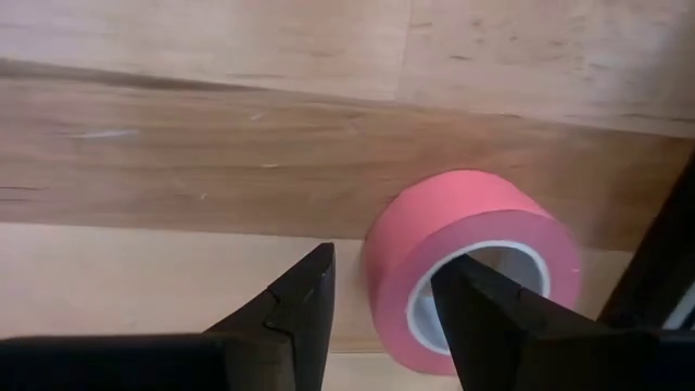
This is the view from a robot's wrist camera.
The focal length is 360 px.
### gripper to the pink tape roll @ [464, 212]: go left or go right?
Right, that's it.

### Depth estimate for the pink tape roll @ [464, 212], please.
The pink tape roll @ [464, 212] sits about 9.9 cm away.

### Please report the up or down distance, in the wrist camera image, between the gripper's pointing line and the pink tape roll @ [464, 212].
You need 1.7 cm up.

